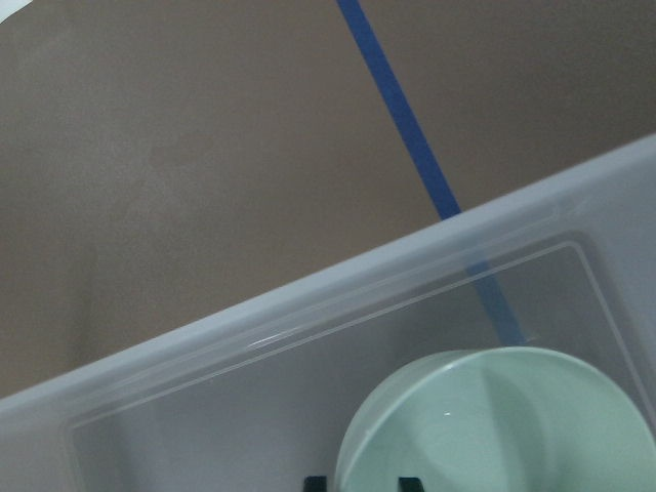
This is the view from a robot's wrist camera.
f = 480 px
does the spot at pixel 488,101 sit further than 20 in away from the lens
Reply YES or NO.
NO

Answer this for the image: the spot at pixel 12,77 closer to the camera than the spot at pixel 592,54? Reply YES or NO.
NO

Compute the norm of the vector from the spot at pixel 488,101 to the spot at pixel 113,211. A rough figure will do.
about 8 in

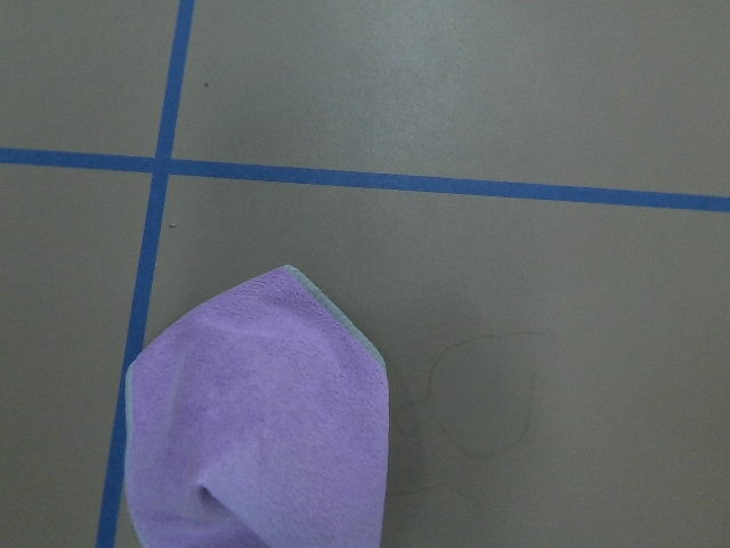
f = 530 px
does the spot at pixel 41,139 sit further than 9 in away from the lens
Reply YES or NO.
YES

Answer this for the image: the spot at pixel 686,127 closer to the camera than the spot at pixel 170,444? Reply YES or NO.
NO

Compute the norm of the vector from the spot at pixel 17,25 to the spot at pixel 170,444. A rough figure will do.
about 12 in

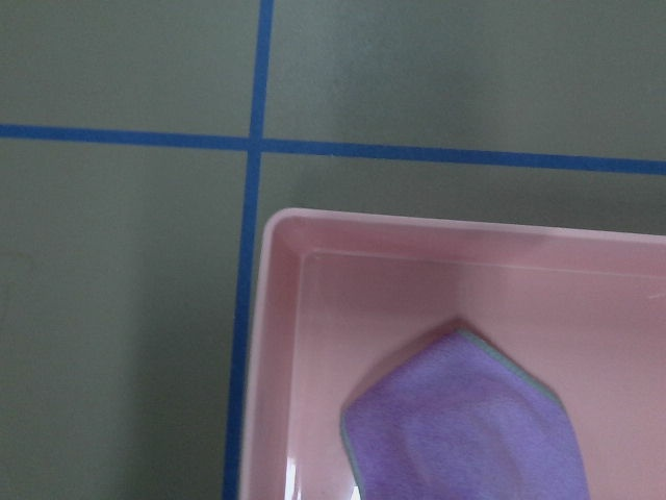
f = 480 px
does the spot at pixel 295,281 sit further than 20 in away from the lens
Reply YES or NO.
NO

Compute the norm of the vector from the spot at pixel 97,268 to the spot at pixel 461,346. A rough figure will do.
about 11 in

